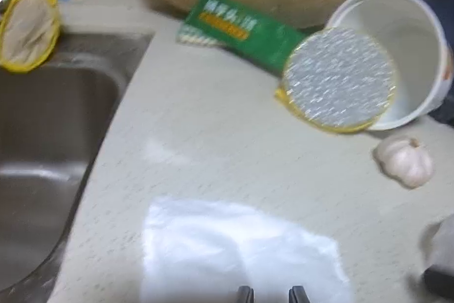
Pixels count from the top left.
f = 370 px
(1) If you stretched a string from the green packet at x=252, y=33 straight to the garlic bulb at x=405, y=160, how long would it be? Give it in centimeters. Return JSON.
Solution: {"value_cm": 22.4}
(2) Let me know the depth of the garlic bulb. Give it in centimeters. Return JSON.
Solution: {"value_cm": 30.4}
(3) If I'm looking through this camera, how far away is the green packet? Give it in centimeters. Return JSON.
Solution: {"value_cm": 38.7}
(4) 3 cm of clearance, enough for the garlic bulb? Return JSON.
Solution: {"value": false}
